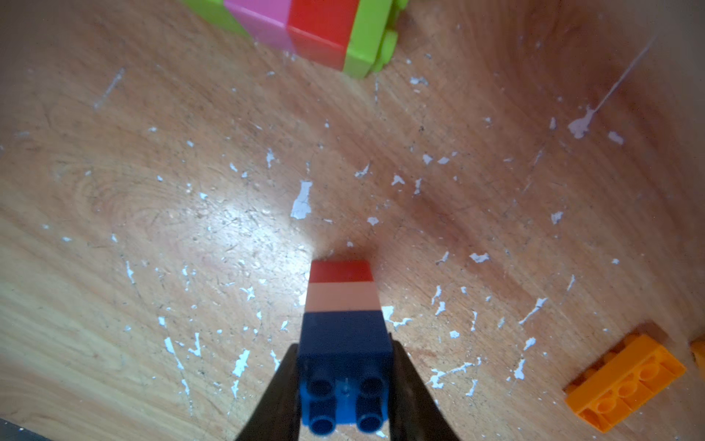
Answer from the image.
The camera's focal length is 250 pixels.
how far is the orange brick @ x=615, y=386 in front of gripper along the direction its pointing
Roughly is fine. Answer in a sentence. Measured along the approach axis, the fingertips are short of the orange brick @ x=615, y=386 by 3 cm.
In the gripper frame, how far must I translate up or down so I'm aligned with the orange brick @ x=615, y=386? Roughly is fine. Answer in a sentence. Looking through the wrist camera, the vertical separation between the gripper's forward line and the orange brick @ x=615, y=386 is 7 cm down.
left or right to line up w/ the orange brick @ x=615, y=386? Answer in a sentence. The side of the gripper that the orange brick @ x=615, y=386 is on is the right.
